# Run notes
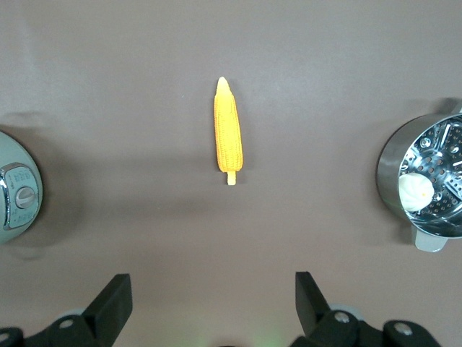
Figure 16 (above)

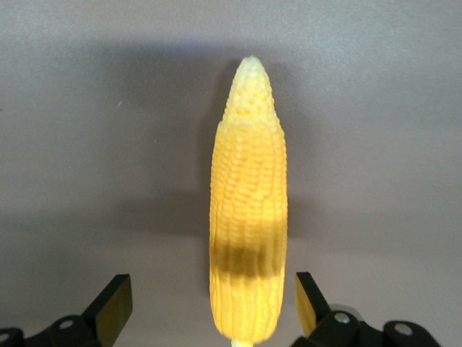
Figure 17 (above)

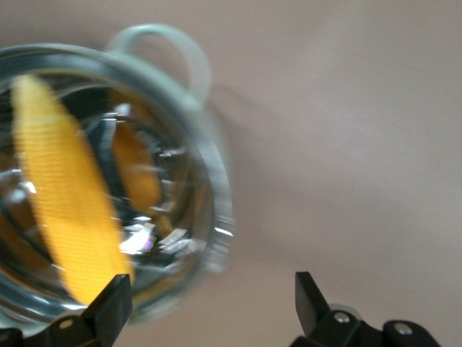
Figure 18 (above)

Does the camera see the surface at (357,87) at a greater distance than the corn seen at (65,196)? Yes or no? yes
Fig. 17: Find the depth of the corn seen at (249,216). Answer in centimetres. 15.0 centimetres
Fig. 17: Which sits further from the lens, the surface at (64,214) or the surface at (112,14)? the surface at (64,214)
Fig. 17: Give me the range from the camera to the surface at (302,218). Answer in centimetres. 20.0 centimetres
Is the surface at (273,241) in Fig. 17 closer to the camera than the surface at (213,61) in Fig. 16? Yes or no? yes
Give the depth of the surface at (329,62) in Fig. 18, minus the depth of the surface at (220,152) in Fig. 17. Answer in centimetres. 16.7 centimetres
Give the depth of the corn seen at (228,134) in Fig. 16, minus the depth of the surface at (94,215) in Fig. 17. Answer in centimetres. 31.8 centimetres
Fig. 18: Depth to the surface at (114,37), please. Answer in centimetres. 30.5 centimetres
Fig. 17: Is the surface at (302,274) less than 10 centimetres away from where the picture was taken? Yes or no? no
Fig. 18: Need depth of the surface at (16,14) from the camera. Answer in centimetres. 29.7 centimetres
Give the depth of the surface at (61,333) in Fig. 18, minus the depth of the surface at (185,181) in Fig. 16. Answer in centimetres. -49.6 centimetres
